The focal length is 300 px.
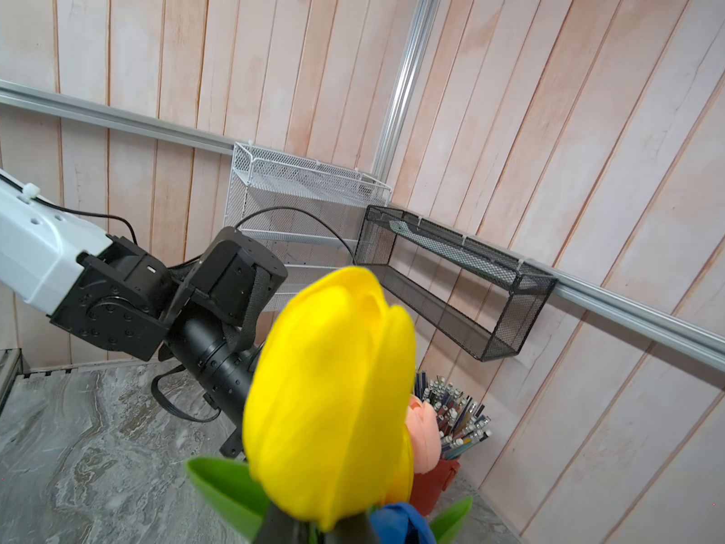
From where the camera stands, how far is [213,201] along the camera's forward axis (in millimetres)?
614

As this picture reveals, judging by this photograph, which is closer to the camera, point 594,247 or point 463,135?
point 594,247

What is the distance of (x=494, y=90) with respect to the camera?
24.28 inches

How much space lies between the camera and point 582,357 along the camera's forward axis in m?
0.521

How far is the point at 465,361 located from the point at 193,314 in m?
0.559

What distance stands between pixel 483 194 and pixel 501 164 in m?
0.058

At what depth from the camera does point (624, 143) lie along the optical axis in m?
0.483

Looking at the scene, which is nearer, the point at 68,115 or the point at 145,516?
the point at 145,516

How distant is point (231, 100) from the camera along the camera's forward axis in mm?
571

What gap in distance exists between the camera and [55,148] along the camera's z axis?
0.432 meters

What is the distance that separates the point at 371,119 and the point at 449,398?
62.0cm

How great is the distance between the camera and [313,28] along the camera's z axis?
613 millimetres

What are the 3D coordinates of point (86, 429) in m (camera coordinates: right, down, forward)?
(-0.433, 0.233, 0.420)

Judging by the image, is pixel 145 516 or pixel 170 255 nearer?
pixel 145 516

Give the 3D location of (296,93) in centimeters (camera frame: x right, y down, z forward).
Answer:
(-14.6, -36.2, 64.1)

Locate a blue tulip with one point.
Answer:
[402,522]

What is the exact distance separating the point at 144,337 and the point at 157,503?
305 millimetres

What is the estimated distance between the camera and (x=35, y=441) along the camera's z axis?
37.9 cm
